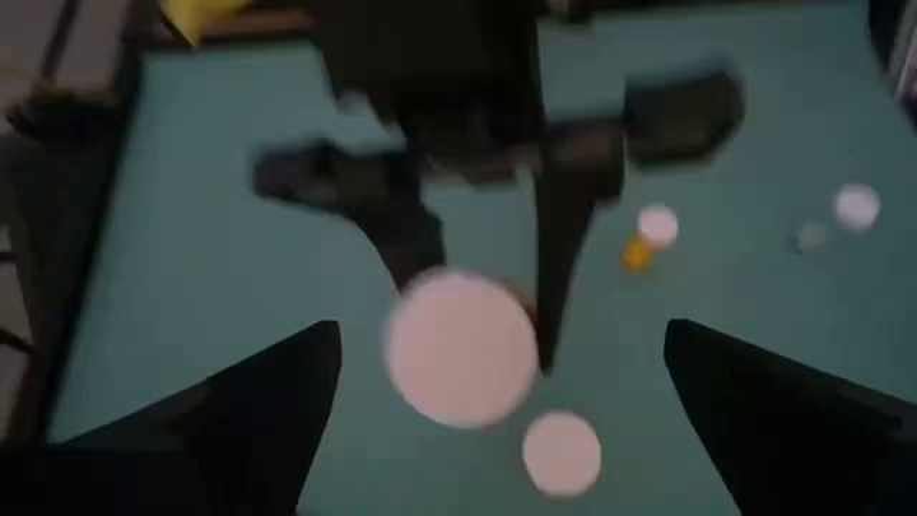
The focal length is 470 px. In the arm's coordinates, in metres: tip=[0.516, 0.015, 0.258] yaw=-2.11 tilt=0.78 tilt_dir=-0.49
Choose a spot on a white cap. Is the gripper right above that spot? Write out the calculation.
White cap: pixel (462, 349)
Spot straight below the gripper: (502, 369)
Error right in the image ≈ -0.012 m
Error up in the image ≈ 0.007 m
Image right, in the arm's axes = (cos(yaw), sin(yaw)) = (cos(-2.11), sin(-2.11)) = (-0.513, -0.858)
Image up, in the arm's axes = (-sin(yaw), cos(yaw)) = (0.858, -0.513)
Move = error right · image right + error up · image up = -0.012 · (-0.513, -0.858) + 0.007 · (0.858, -0.513) = (0.012, 0.007) m
Goal = tip + move = (0.516, 0.015) + (0.012, 0.007) = (0.528, 0.022) m
Length of the move = √(0.012² + 0.007²) = 0.014 m
Lined up (within 0.02 m)? 0.014 < 0.02, so yes
